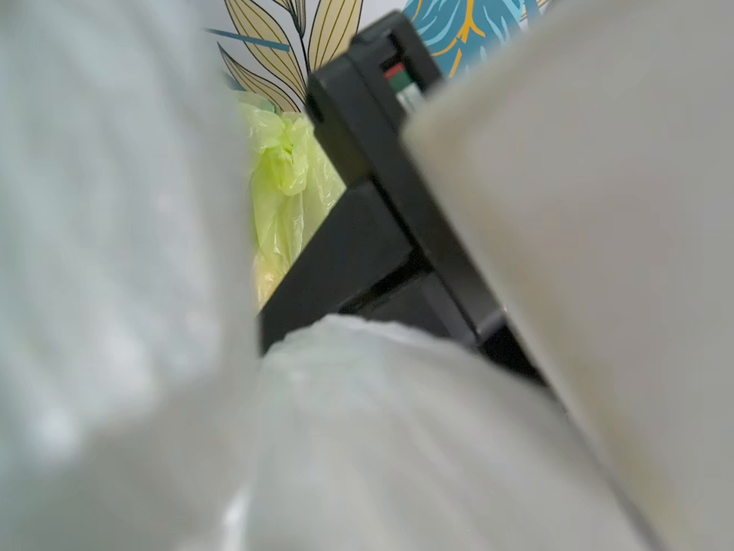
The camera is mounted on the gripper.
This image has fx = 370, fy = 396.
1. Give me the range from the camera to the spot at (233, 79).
About 62.2 cm.
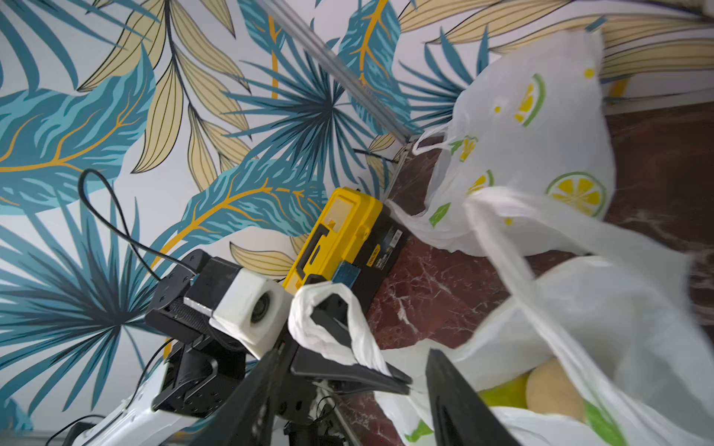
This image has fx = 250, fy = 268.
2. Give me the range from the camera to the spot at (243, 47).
About 59.1 cm.
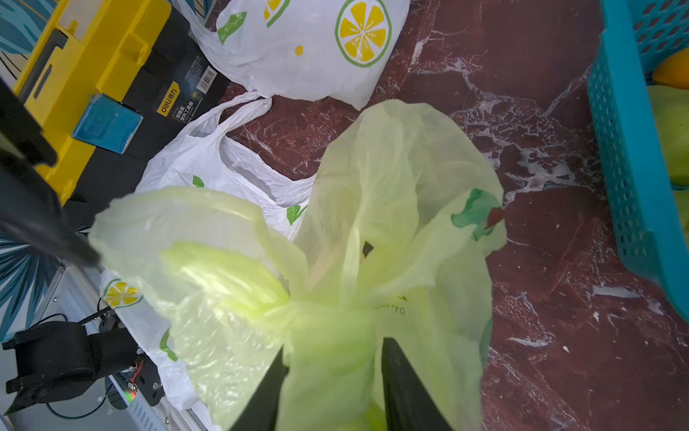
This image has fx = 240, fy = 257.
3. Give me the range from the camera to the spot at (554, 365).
About 23.6 cm.
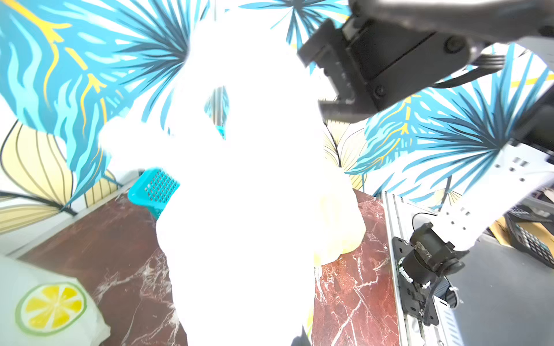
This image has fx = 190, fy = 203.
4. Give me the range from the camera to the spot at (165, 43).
About 53.5 cm.
